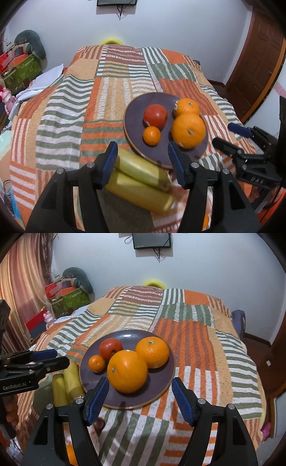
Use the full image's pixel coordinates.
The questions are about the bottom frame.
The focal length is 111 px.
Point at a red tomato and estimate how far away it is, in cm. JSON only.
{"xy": [111, 348], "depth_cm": 18.1}
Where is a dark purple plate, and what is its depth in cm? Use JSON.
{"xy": [166, 376], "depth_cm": 16.7}
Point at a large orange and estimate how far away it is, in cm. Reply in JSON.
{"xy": [127, 371], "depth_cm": 13.1}
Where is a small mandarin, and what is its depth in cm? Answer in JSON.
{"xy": [97, 363], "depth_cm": 17.4}
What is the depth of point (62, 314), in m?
1.058
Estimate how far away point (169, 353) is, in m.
0.195
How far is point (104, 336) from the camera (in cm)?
23.2
